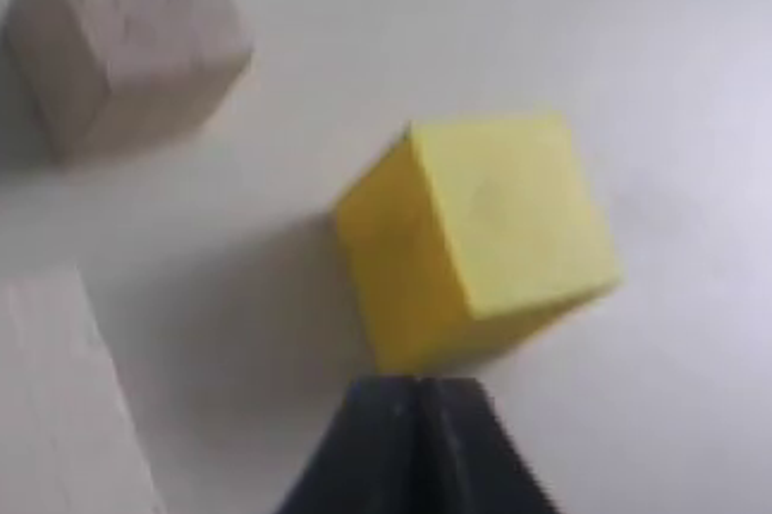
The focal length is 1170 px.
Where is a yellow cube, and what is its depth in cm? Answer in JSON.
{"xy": [474, 235], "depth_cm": 35.0}
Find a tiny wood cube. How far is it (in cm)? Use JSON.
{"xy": [127, 39], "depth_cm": 33.3}
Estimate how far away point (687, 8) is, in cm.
54.7
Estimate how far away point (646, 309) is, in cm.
45.4
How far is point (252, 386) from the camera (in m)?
0.363
